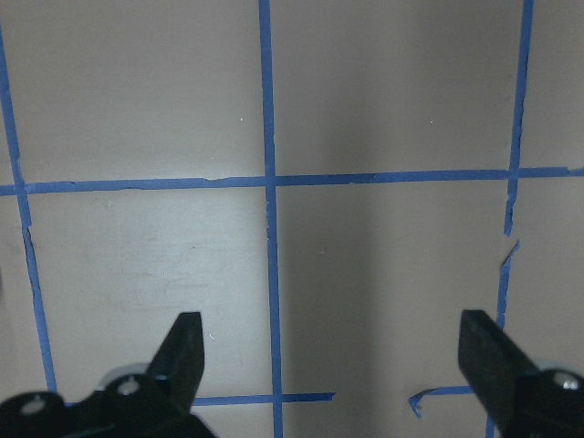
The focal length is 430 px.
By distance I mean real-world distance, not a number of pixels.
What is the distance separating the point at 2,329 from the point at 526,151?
559mm

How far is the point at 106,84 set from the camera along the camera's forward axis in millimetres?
392

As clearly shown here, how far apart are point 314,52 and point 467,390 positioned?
1.283 feet

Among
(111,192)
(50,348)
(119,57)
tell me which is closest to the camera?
(119,57)

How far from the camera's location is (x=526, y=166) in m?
0.419

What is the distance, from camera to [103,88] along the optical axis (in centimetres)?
39.2

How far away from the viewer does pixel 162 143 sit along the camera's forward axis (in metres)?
0.405

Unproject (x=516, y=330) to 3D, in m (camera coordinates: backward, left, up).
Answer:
(-0.457, -0.233, -0.121)

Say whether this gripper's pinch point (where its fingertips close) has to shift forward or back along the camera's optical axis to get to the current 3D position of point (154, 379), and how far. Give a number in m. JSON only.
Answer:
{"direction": "back", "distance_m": 0.052}

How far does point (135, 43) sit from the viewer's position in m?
0.385

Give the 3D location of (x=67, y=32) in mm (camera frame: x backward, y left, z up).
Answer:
(-381, 208, 166)

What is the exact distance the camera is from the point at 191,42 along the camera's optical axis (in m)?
0.386

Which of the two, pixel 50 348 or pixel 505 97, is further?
pixel 50 348

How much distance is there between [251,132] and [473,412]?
39.0 cm

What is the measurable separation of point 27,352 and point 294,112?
14.62 inches

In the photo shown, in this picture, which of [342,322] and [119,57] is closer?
[119,57]

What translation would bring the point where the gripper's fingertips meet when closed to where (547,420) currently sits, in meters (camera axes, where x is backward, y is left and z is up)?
(0.077, -0.037, -0.001)

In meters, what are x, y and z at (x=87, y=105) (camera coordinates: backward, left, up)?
(-0.395, 0.197, 0.104)

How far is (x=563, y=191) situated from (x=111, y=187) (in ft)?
1.460

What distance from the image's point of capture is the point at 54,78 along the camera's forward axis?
0.389 metres

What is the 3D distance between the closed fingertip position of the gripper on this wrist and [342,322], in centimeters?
30.1

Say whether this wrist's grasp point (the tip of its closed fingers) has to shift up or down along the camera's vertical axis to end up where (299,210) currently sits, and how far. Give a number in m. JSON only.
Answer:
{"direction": "up", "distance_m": 0.046}

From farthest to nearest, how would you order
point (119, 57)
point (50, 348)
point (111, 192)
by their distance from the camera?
point (50, 348)
point (111, 192)
point (119, 57)

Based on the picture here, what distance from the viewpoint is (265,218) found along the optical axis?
16.66 inches

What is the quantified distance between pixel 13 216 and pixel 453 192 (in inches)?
17.04

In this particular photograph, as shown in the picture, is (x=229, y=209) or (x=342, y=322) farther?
(x=342, y=322)

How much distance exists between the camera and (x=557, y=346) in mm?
462
